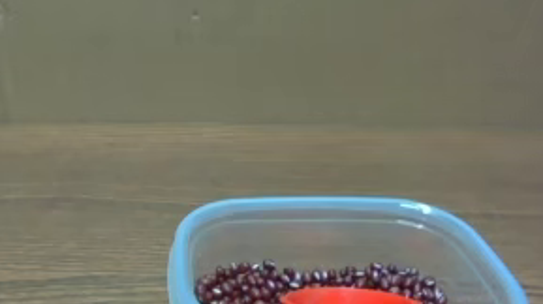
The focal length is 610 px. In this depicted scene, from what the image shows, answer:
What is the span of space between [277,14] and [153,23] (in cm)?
11.8

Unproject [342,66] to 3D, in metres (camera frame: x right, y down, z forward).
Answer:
(0.065, -0.083, 0.623)

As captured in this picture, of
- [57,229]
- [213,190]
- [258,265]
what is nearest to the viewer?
[258,265]

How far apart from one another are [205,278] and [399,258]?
0.11m

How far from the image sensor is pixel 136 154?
55.5 cm

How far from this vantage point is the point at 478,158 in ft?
1.97

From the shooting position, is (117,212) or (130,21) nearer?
(117,212)

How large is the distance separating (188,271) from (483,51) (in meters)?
0.44

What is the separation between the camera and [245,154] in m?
0.57

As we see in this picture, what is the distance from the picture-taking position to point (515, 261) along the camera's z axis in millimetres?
459

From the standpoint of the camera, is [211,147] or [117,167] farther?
[211,147]

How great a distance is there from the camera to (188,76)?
1.988ft

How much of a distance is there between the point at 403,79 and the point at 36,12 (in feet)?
1.19

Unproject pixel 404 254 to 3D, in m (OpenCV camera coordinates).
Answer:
(0.072, 0.058, 0.369)

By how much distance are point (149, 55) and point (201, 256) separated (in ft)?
1.01

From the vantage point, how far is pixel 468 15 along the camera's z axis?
61.7 cm

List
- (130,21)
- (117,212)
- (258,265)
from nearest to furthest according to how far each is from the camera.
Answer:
(258,265)
(117,212)
(130,21)

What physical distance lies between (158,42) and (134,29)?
1.06 inches

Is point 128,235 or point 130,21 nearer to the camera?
point 128,235

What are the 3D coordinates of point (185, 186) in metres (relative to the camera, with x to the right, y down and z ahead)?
(-0.074, 0.029, 0.512)

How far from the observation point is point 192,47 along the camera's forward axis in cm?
59.4

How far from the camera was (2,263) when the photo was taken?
15.47 inches

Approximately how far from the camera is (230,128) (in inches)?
24.49
